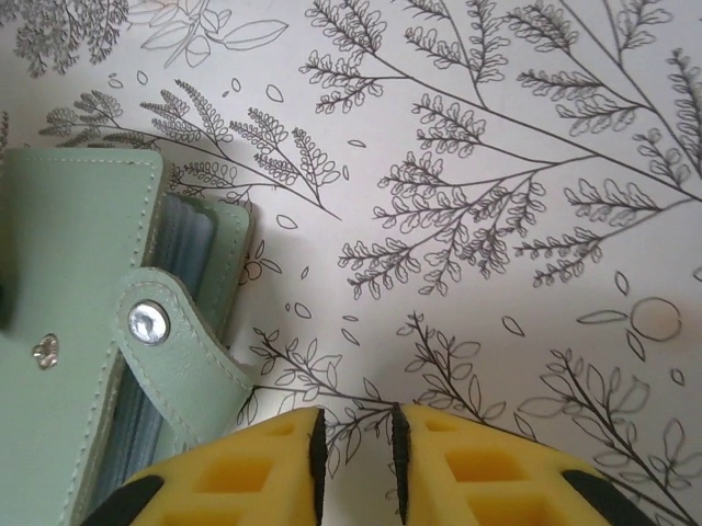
Which is closer: the surface at (653, 438), the surface at (318, 230)? The surface at (653, 438)
Please tell me the depth of the surface at (1, 359) as seen from the camera. 11.5 centimeters
At what distance from the camera does the surface at (601, 153) appear? 9.3 centimeters
